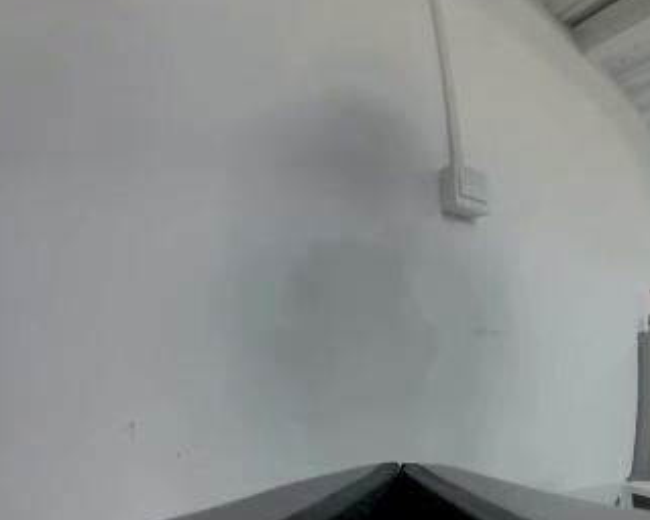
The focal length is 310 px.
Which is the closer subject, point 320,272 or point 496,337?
point 320,272

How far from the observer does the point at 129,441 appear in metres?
0.327

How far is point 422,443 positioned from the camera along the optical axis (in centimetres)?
42.9

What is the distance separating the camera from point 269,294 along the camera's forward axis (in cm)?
41.5

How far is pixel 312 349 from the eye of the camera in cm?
41.5

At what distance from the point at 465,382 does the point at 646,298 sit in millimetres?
1148

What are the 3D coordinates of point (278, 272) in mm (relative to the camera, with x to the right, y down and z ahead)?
(-63, 16, 424)

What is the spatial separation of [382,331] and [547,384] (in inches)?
18.14

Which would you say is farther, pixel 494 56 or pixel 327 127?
pixel 494 56

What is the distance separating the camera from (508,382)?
0.507 m

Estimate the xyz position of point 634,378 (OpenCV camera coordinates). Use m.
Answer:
(1.127, 0.406, 0.711)

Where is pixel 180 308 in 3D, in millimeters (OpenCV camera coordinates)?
(-181, 56, 380)

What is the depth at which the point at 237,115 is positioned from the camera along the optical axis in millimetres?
451

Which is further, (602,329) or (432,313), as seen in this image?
(602,329)

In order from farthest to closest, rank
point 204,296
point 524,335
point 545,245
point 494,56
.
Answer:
point 494,56
point 545,245
point 524,335
point 204,296

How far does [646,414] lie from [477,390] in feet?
3.192

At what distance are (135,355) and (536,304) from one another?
73.9 cm

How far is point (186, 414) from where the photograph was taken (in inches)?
13.95

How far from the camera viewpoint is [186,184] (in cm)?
41.2

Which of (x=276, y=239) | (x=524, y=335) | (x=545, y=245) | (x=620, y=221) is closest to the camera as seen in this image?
(x=276, y=239)

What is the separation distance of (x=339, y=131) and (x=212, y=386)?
0.416m

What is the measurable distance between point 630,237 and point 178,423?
59.02 inches

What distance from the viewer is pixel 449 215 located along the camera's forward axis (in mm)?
534
